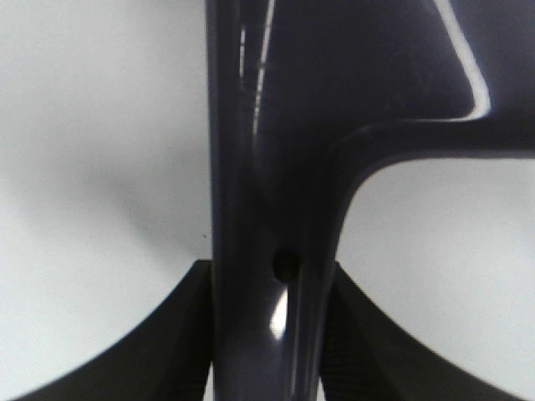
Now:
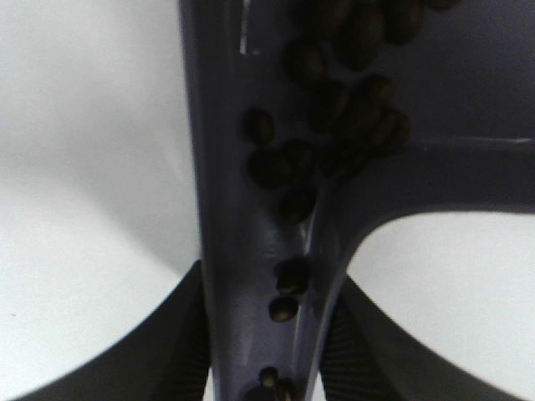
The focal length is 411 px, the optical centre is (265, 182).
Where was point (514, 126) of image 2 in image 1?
out of view
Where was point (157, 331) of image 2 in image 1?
on the gripper
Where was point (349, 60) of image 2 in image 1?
out of view
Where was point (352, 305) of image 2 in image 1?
on the gripper
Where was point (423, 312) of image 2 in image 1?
out of view
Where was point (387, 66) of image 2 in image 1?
out of view
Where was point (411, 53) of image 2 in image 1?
out of view
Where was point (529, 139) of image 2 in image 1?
out of view
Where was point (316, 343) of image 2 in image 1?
on the gripper
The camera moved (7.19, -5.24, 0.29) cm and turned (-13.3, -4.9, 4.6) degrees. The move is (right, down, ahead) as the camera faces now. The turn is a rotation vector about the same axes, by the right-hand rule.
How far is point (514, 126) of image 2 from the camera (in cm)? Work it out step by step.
In image 1: out of view, so can't triangulate
Estimated depth: about 9.8 cm
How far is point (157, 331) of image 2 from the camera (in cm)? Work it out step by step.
In image 1: it moves with the camera, so can't triangulate
Estimated depth: about 8.0 cm
